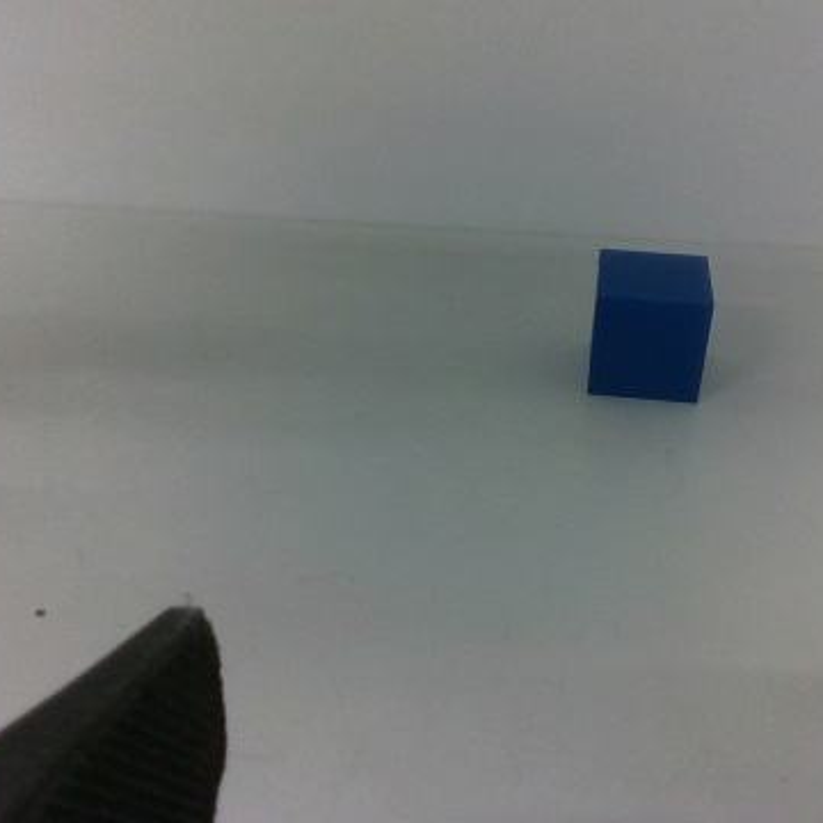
check: width of the blue cube < 20 mm? Return a boolean.

false

Can you tell how far the blue cube is from the camera? No need to be exact.

444 mm

